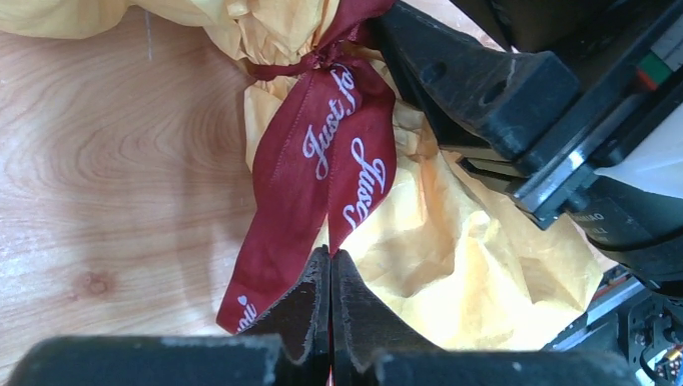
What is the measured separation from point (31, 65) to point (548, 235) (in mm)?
212

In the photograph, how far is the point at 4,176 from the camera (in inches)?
6.00

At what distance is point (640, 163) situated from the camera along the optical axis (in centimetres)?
9.6

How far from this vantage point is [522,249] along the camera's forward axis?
0.180m

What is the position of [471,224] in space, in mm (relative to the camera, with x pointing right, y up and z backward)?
(48, -12, -160)

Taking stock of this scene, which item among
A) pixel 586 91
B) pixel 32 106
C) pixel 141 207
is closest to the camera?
pixel 586 91

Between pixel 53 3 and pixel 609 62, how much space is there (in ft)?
0.508

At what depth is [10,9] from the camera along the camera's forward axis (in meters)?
0.130

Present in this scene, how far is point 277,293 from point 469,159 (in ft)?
0.272

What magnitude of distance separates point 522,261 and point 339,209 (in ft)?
0.295

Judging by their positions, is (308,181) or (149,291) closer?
(308,181)

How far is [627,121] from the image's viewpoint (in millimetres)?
98

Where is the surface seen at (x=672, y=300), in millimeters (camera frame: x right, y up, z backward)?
(108, -35, -140)

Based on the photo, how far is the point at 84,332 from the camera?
16.8 cm

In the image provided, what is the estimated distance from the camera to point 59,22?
0.467ft

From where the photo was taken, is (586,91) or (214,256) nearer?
(586,91)

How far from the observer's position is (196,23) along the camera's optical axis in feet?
0.517
